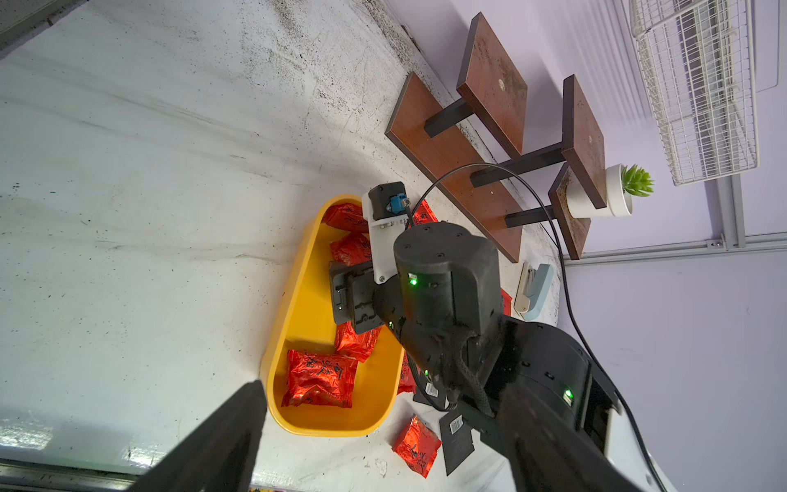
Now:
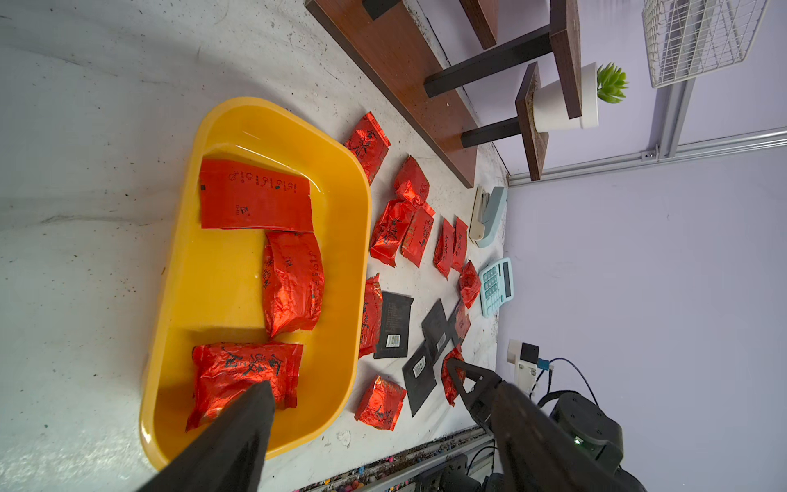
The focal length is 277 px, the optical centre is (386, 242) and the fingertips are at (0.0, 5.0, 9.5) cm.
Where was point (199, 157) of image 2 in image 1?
[317, 228]
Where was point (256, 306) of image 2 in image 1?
[332, 329]
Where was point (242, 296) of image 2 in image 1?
[326, 320]
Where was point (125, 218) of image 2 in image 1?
[270, 259]
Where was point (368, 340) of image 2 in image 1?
[408, 379]
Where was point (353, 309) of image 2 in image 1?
[397, 347]
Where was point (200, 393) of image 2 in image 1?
[290, 382]
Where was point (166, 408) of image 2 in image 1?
[275, 387]
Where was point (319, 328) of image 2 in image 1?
[371, 357]
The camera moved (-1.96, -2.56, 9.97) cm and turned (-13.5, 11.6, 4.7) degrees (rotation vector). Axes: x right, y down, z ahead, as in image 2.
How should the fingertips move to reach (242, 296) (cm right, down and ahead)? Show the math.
Match in image 1: (326, 320)
Lens distortion: small, but non-square pixels can throw off triangulation
Depth by eye ≈ 25.0 cm
Right of the camera ≈ -13.0 cm
Down from the camera ≈ 4.5 cm
From the fingertips = (right, down, depth) - fingertips = (-13.0, 4.5, 25.0) - (0.0, 5.0, 9.5) = (-13.0, -0.5, 15.5) cm
Between the fingers? no
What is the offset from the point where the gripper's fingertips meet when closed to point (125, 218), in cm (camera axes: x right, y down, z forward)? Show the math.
Match in image 1: (270, 259)
Lens distortion: small
Corrected for the turn = (270, 259) rotated by (13.5, -11.6, -4.7) degrees = (194, 204)
Disparity in x = 194 - 125 = 69 px
Pixels from centre = 194 - 386 = -192 px
Depth = (focal length × move right - pixels from centre × move ahead) / disparity = (277 × (-1.96) - (-192) × 9.97) / 69 = (-542.92 - (-1914.24)) / 69 = 1371.32 / 69 = 19.9 cm
Right of the camera = (x - centre x) × depth / focal length = (125 - 386) × 19.9 / 277 = -18.8 cm
Down from the camera = (y - centre y) × depth / focal length = (218 - 242) × 19.9 / 277 = -1.7 cm
From the fingertips = (right, down, depth) - fingertips = (-18.8, -1.7, 19.9) - (0.0, 5.0, 9.5) = (-18.8, -6.7, 10.4) cm
Between the fingers? no
